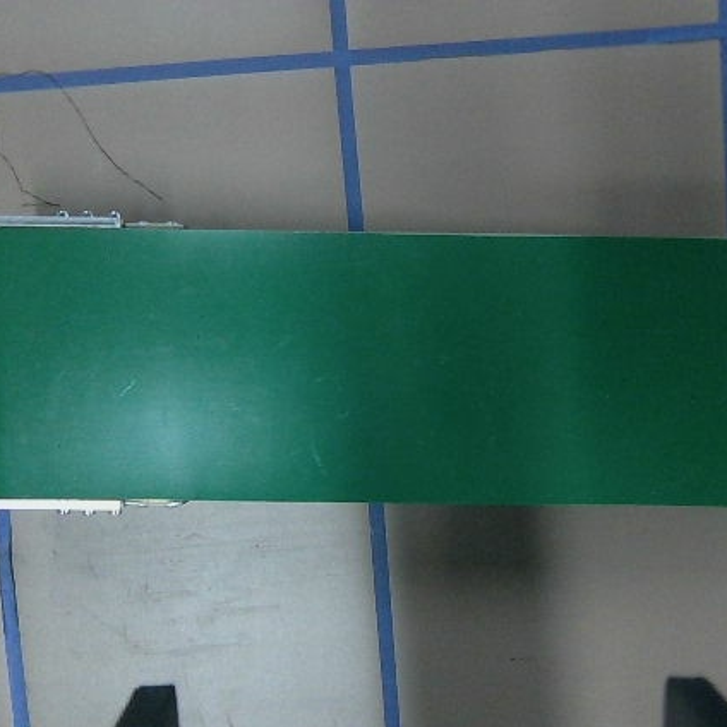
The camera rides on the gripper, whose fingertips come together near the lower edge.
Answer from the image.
You point straight at the bare belt after moving 3 cm right and 5 cm up.
The forward offset of the bare belt from the gripper's fingertips along the gripper's pointing direction is 29 cm.
